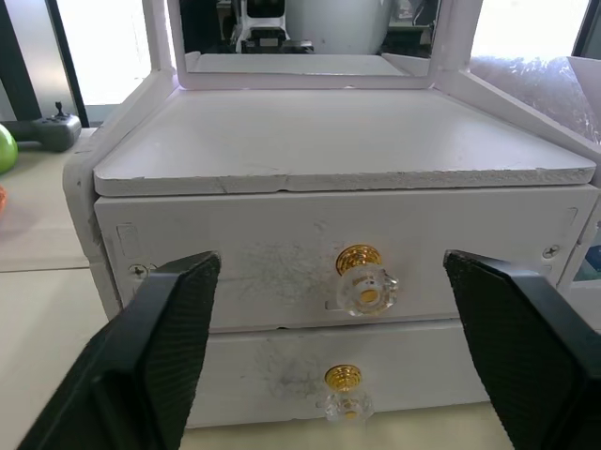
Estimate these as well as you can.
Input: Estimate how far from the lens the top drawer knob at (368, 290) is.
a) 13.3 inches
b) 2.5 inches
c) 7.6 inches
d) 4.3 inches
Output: d) 4.3 inches
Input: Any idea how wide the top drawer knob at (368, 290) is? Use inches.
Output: 0.7 inches
